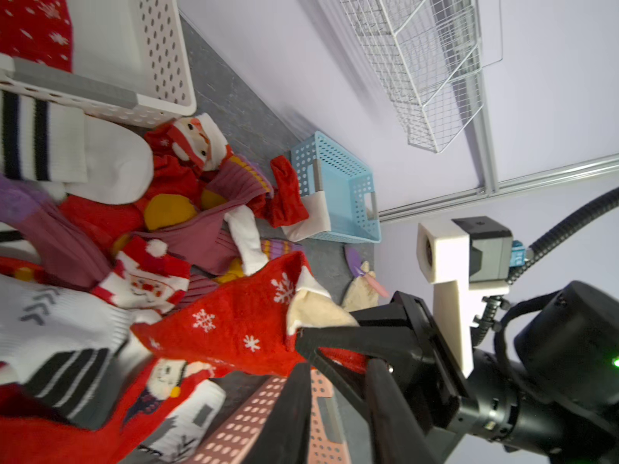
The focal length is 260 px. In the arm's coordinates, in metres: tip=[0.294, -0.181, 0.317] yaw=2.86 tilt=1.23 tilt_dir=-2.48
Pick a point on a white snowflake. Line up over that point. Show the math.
White snowflake: at (202, 318)
Where the gripper would land: (85, 361)
Error right in the picture: about 0.011 m
Error up in the picture: about 0.025 m
Picture right, in the arm's axes = (cos(yaw), sin(yaw)) = (cos(2.86), sin(2.86)) = (-0.961, 0.278)
Picture up, in the arm's axes = (-sin(yaw), cos(yaw)) = (-0.278, -0.961)
Move = error right * picture right + error up * picture up = 0.011 * (-0.961, 0.278) + 0.025 * (-0.278, -0.961) = (-0.018, -0.021) m
New position = tip + move = (0.294, -0.181) + (-0.018, -0.021) = (0.276, -0.202) m
Distance to move = sqrt((-0.018)^2 + (-0.021)^2) = 0.028 m
Lined up already (within 0.02 m)? 0.028 >= 0.02, so no
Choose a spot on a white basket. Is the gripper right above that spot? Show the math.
White basket: at (147, 68)
Where the gripper would land: (85, 361)
Error right in the picture: about -0.013 m (measured in the arm's xy plane; from this camera angle, the point appears right of the landing spot)
Error up in the picture: about 0.324 m
Picture right, in the arm's axes = (cos(yaw), sin(yaw)) = (cos(2.86), sin(2.86)) = (-0.961, 0.278)
Picture up, in the arm's axes = (-sin(yaw), cos(yaw)) = (-0.278, -0.961)
Move = error right * picture right + error up * picture up = -0.013 * (-0.961, 0.278) + 0.324 * (-0.278, -0.961) = (-0.078, -0.315) m
New position = tip + move = (0.294, -0.181) + (-0.078, -0.315) = (0.216, -0.496) m
Distance to move = sqrt((-0.078)^2 + (-0.315)^2) = 0.325 m
Lined up (within 0.02 m)? 0.325 >= 0.02, so no
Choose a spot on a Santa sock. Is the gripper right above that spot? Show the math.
Santa sock: at (147, 277)
Where the gripper would land: (85, 361)
Error right in the picture: about 0.043 m
Error up in the picture: about 0.074 m
Picture right, in the arm's axes = (cos(yaw), sin(yaw)) = (cos(2.86), sin(2.86)) = (-0.961, 0.278)
Picture up, in the arm's axes = (-sin(yaw), cos(yaw)) = (-0.278, -0.961)
Move = error right * picture right + error up * picture up = 0.043 * (-0.961, 0.278) + 0.074 * (-0.278, -0.961) = (-0.062, -0.059) m
New position = tip + move = (0.294, -0.181) + (-0.062, -0.059) = (0.232, -0.240) m
Distance to move = sqrt((-0.062)^2 + (-0.059)^2) = 0.086 m
Lined up (within 0.02 m)? 0.086 >= 0.02, so no
